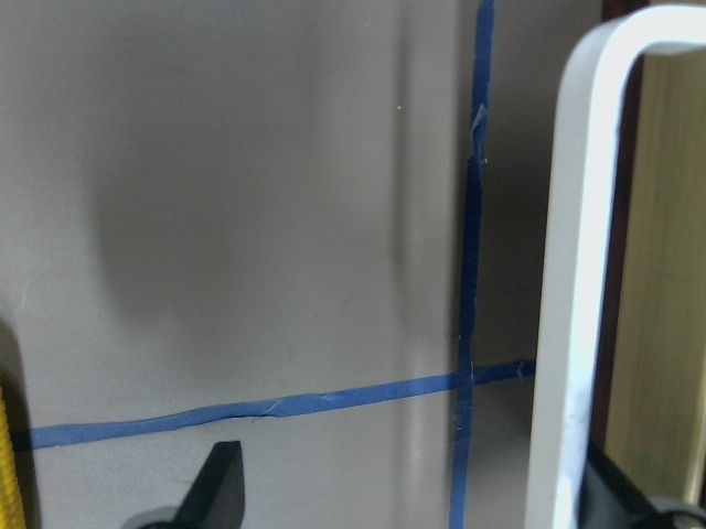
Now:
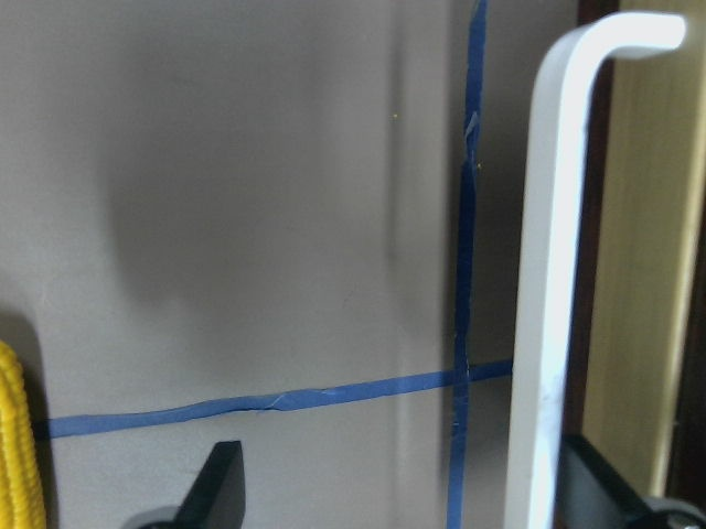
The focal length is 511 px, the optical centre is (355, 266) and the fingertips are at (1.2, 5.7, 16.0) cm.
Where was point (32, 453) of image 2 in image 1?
[11, 467]
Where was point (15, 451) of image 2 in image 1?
out of view
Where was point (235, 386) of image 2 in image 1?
[229, 392]
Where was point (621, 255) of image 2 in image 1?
[652, 258]
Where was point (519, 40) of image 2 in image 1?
[528, 29]
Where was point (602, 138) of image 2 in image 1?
[631, 138]
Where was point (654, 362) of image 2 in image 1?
[686, 376]
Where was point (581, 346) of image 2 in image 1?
[606, 356]
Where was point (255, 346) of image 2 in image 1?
[250, 350]
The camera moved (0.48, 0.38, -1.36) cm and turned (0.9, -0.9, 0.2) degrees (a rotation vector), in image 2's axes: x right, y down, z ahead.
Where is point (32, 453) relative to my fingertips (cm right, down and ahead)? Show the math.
Match in image 1: (11, 467)
Lens distortion: small
Without the rotation = (11, 467) rotated by (-0.9, 0.9, -0.2) degrees = (21, 475)
Shift in y = 475 - 453 = 22 px
Pixels from centre = 475 - 266 = 209 px
Depth = (focal length * move down - pixels from centre * move ahead) / shift = (511 * 0.38 - 209 * (-1.36)) / 22 = (194.18 - (-284.24)) / 22 = 478.42 / 22 = 21.7 cm
Right of the camera = (x - centre x) * depth / focal length = (32 - 355) * 21.7 / 511 = -13.7 cm
Down from the camera = (y - centre y) * depth / focal length = (453 - 266) * 21.7 / 511 = 7.9 cm
Offset = (right, down, depth) - fingertips = (-13.7, 7.9, 21.7) - (1.2, 5.7, 16.0) = (-14.9, 2.2, 5.7) cm
Between the fingers? no
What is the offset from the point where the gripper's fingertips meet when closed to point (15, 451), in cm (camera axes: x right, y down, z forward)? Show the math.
Match in image 1: out of view, so can't triangulate
Depth: about 19.9 cm
Right of the camera = (x - centre x) * depth / focal length = (15 - 355) * 19.9 / 511 = -13.2 cm
Down from the camera = (y - centre y) * depth / focal length = (451 - 266) * 19.9 / 511 = 7.2 cm
Offset = (right, down, depth) - fingertips = (-13.2, 7.2, 19.9) - (1.2, 5.7, 16.0) = (-14.4, 1.5, 3.9) cm
Between the fingers? no
